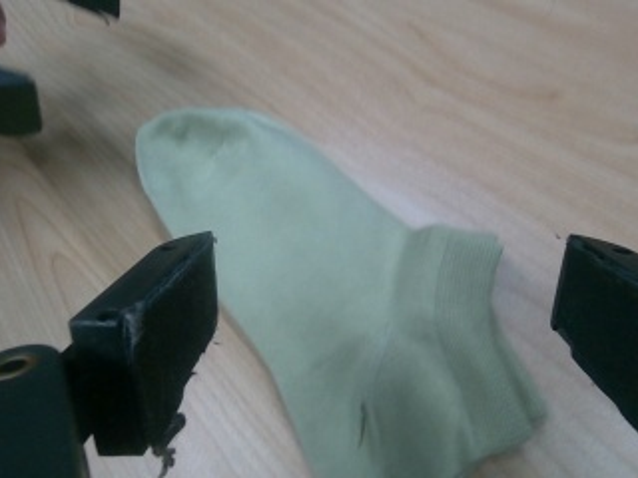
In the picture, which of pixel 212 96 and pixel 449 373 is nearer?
pixel 449 373

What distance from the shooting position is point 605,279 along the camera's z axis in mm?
76

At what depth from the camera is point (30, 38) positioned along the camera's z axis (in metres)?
0.311

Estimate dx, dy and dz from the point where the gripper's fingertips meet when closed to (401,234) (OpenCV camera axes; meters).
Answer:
(0.019, -0.008, 0.066)

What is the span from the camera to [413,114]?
0.214 meters

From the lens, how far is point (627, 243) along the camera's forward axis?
0.531 feet

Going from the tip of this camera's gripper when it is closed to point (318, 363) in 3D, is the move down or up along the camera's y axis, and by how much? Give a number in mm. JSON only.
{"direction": "down", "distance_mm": 40}

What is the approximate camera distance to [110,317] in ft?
0.211

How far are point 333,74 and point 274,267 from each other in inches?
4.77

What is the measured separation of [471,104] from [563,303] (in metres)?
0.149

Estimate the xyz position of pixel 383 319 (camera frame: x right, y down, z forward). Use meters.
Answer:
(0.024, 0.030, 0.160)

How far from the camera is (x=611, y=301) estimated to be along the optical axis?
0.075 meters

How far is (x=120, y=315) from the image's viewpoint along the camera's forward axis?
6.4 cm

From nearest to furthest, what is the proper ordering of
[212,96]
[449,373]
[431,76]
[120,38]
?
[449,373] → [431,76] → [212,96] → [120,38]

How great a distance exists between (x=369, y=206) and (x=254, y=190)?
52mm

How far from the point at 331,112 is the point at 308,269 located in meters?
0.092

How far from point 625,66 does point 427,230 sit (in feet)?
0.489

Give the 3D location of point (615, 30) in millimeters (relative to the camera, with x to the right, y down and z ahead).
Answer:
(158, -112, 222)

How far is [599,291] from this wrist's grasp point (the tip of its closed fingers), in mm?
51

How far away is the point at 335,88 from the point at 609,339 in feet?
0.629

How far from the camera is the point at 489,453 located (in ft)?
0.441

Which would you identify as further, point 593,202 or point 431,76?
point 431,76

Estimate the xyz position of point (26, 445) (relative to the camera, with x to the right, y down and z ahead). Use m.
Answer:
(-0.032, 0.023, 0.049)

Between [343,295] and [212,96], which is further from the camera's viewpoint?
[212,96]

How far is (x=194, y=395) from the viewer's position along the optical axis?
0.162m

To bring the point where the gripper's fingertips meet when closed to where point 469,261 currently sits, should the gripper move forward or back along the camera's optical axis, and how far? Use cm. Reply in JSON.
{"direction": "forward", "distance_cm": 3.3}

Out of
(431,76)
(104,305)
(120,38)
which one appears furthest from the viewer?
(120,38)
